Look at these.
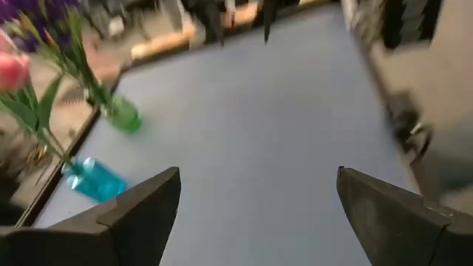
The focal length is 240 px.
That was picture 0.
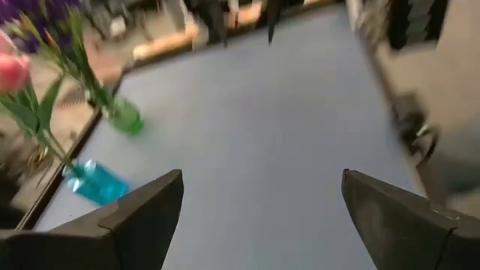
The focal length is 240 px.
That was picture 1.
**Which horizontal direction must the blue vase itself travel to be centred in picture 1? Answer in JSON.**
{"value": "right"}

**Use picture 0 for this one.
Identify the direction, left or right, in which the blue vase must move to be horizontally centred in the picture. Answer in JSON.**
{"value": "right"}

